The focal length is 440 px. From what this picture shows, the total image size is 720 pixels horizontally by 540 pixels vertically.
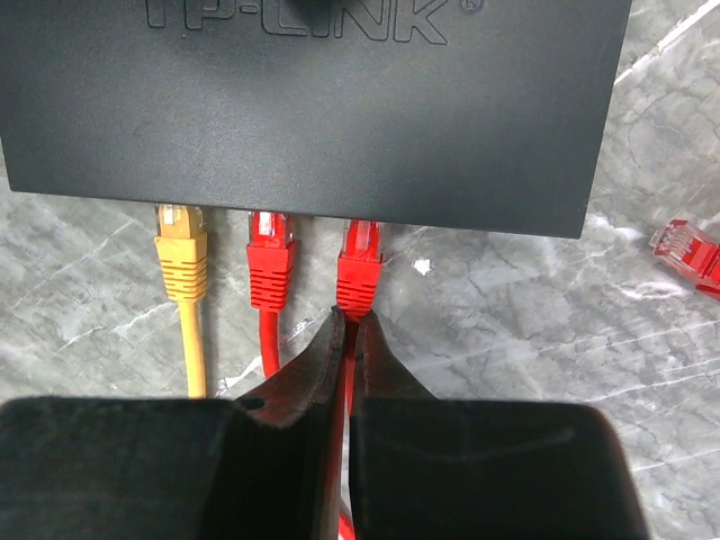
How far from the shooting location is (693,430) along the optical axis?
0.516 ft

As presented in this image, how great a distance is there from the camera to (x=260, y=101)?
0.367 ft

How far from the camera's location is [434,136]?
4.40 inches

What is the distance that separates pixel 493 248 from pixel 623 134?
50mm

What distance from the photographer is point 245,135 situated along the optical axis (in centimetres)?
11.4

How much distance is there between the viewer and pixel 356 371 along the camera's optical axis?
0.304ft

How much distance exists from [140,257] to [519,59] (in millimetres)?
134

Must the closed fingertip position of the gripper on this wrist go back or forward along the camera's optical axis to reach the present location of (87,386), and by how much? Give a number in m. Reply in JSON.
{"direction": "forward", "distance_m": 0.024}

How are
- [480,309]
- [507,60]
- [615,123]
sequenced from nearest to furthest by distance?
1. [507,60]
2. [615,123]
3. [480,309]

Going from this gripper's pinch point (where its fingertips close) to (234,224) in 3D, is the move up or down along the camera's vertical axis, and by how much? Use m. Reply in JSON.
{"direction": "up", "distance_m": 0.033}

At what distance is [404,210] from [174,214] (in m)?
0.069

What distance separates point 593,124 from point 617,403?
10.2 centimetres

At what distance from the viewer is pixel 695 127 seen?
5.04 inches

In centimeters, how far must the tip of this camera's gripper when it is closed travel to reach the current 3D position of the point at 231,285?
4.5

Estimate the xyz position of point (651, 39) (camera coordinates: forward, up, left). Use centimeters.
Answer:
(12.2, 6.4, -7.9)

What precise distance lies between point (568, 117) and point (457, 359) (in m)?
0.086

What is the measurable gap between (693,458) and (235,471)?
0.615ft

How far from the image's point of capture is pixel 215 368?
0.165 m

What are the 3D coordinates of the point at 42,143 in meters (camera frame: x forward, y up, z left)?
(0.116, 0.033, 0.087)

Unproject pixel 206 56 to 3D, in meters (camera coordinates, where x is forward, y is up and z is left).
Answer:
(0.109, 0.052, 0.040)

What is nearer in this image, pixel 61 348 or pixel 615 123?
pixel 615 123

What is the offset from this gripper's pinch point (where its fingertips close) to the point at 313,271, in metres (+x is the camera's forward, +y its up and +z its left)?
(0.002, 0.017, 0.013)

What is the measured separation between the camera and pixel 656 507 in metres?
0.168

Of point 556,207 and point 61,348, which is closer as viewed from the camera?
point 556,207

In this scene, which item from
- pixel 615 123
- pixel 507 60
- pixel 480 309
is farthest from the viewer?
pixel 480 309

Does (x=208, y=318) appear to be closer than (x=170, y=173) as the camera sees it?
No

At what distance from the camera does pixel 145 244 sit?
0.502 feet
